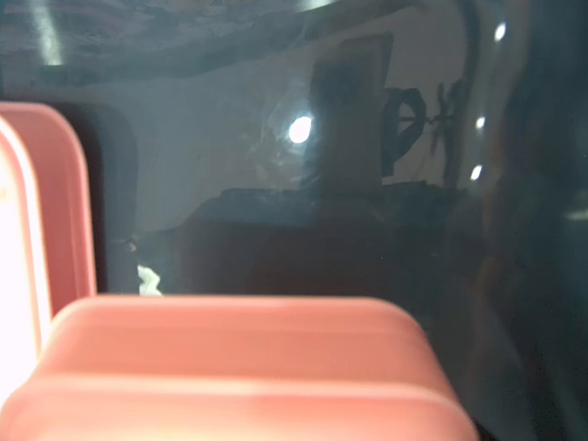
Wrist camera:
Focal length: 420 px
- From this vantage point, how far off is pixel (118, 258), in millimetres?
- ~150 millimetres.
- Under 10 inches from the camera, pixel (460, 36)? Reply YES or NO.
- YES.
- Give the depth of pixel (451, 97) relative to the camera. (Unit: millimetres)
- ~120 millimetres.
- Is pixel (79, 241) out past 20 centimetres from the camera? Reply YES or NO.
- NO.
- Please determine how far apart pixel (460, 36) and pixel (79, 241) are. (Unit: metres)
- ~0.13 metres.
